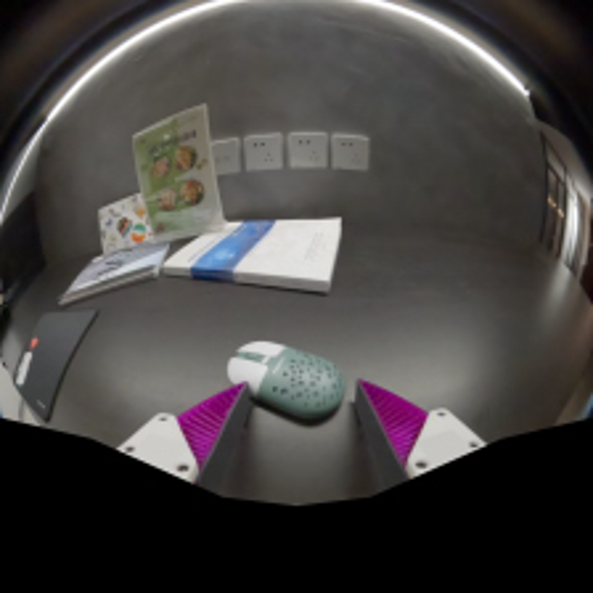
- How much extra distance from the camera does the spot at pixel column 319, row 183 have compared with the spot at pixel column 438, row 432? A rough figure will do.
- about 0.43 meters
- If you stretched a string from the spot at pixel column 263, row 461 straight to the spot at pixel column 332, row 276, how long would it be? A rough figure will do.
- about 0.28 meters
- Could you estimate how far the spot at pixel column 350, row 475 is from the camera? A rough figure will do.
- about 0.13 meters
